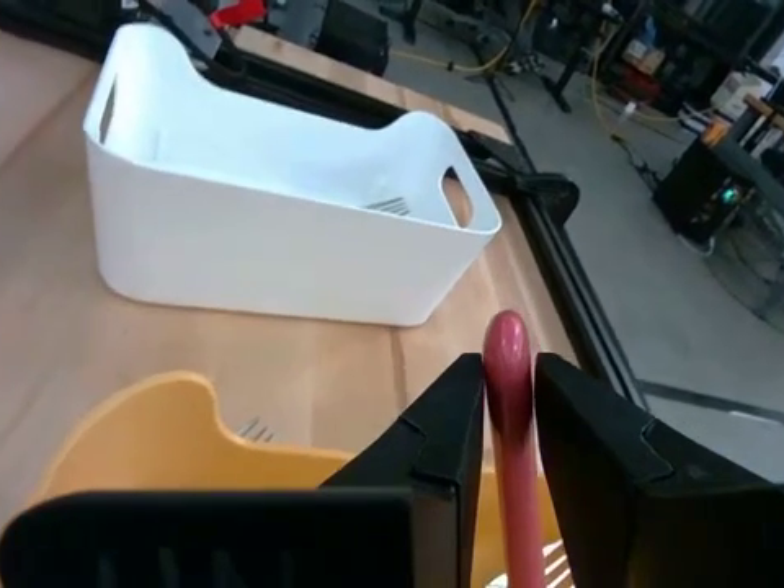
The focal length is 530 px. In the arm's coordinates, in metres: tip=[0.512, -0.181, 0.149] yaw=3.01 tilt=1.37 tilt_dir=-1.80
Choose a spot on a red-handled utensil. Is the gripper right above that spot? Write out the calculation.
Red-handled utensil: at (505, 379)
Where the gripper would land: below the image
Offset right in the image: about -0.006 m
Offset up in the image: about -0.007 m (measured in the arm's xy plane; from this camera angle, the point appears above the landing spot)
Image right, in the arm's axes = (cos(yaw), sin(yaw)) = (cos(3.01), sin(3.01)) = (-0.991, 0.131)
Image up, in the arm's axes = (-sin(yaw), cos(yaw)) = (-0.131, -0.991)
Move = offset right * image right + offset up * image up = -0.006 * (-0.991, 0.131) + (-0.007) * (-0.131, -0.991) = (0.007, 0.006) m
Goal = tip + move = (0.512, -0.181) + (0.007, 0.006) = (0.519, -0.175) m
Distance to move = sqrt(0.007^2 + 0.006^2) = 0.009 m
Lined up (within 0.02 m)? 0.009 < 0.02, so yes
